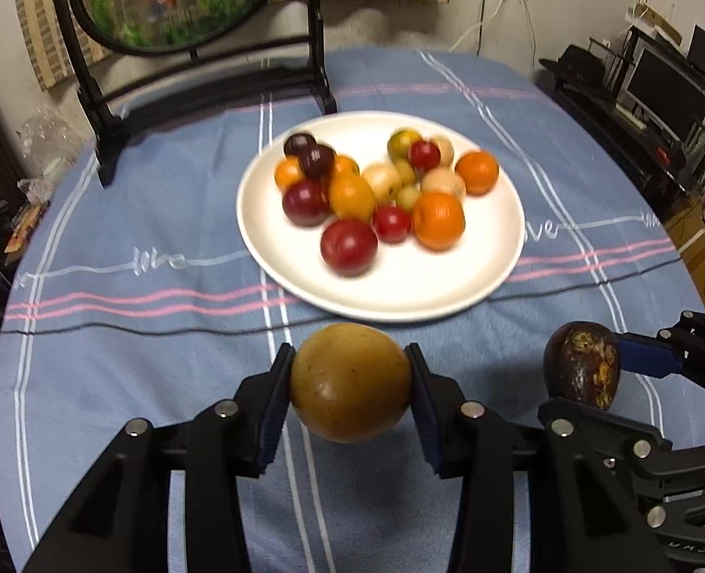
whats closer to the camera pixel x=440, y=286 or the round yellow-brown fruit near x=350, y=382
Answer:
Going with the round yellow-brown fruit near x=350, y=382.
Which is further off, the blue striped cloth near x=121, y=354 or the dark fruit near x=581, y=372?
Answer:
Probably the blue striped cloth.
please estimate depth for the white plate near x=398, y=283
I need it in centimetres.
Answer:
Roughly 23.7 centimetres from the viewpoint.
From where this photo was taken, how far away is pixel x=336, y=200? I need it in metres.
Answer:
Estimated at 0.237 metres.
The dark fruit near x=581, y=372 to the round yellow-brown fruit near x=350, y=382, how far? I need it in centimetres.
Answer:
The distance is about 8.9 centimetres.
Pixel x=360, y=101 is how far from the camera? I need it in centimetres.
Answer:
38.3 centimetres, roughly.
